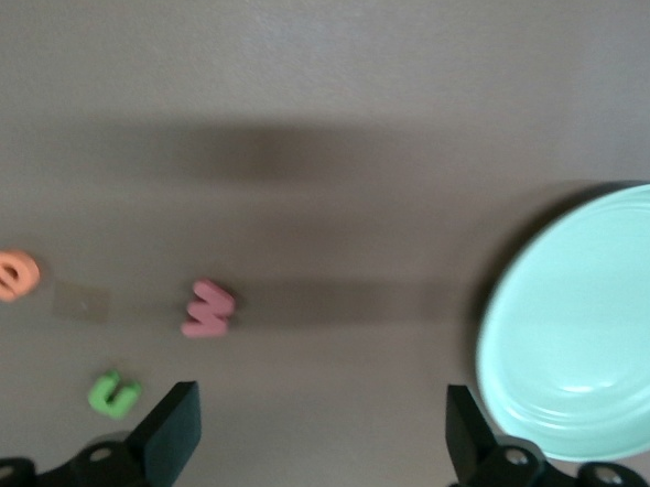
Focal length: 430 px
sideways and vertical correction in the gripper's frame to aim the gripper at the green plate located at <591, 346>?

173 millimetres to the right / 28 millimetres down

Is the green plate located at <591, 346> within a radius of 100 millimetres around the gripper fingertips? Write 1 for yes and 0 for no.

0

